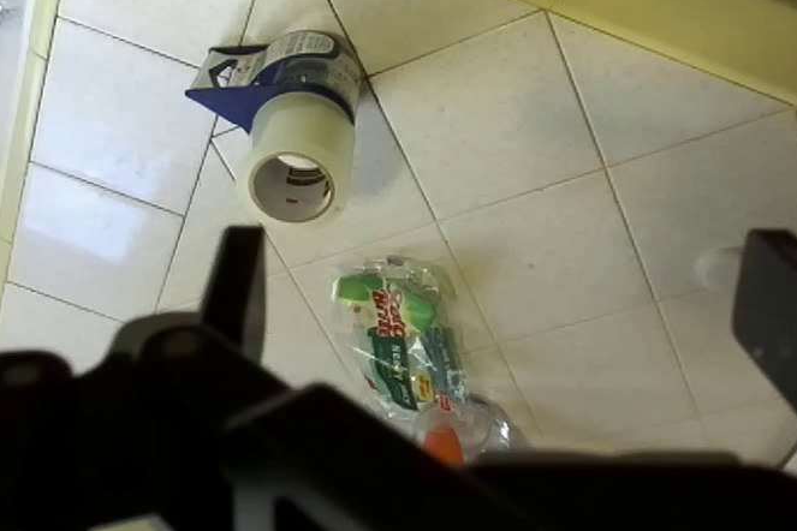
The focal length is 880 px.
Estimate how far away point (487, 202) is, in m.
0.549
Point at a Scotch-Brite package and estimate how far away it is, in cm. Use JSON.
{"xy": [391, 290], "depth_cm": 57.0}
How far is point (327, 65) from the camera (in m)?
0.480
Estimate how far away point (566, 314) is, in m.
0.585
